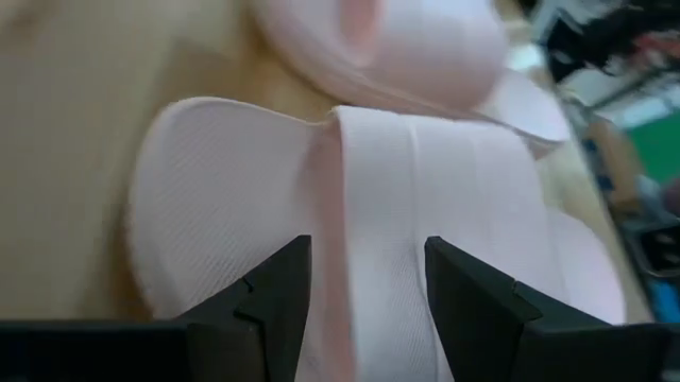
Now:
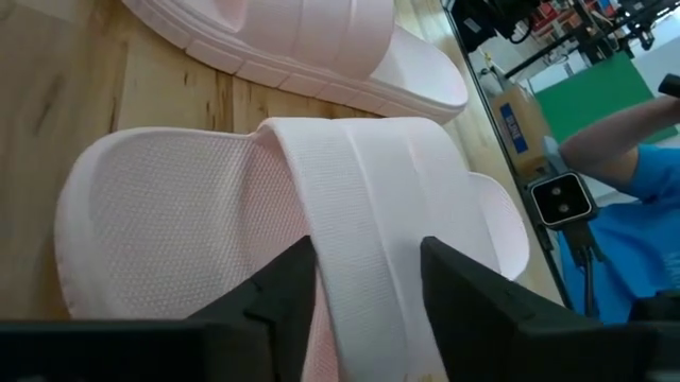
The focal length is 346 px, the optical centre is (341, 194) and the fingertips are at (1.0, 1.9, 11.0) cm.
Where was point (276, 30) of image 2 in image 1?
[395, 67]
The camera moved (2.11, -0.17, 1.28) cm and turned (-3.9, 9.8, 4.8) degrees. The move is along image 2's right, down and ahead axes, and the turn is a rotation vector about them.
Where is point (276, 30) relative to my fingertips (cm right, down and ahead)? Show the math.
Same point in image 1: (395, 67)
Lens distortion: small
Without the rotation = (395, 67) rotated by (3.9, -9.8, -4.8) degrees = (324, 39)
Parallax in x = 324 − 276 = 48 px
Pixels from centre = 324 − 341 = -17 px
Depth = (focal length × move right − pixels from centre × move ahead) / parallax = (346 × 2.11 − (-17) × 1.28) / 48 = (730.06 − (-21.76)) / 48 = 751.82 / 48 = 15.7 cm
Right of the camera = (x − centre x) × depth / focal length = (276 − 341) × 15.7 / 346 = -2.9 cm
Down from the camera = (y − centre y) × depth / focal length = (30 − 194) × 15.7 / 346 = -7.4 cm
Offset = (right, down, depth) − fingertips = (-2.9, -7.4, 15.7) − (1.0, 1.9, 11.0) = (-3.9, -9.3, 4.7) cm
Between the fingers? no
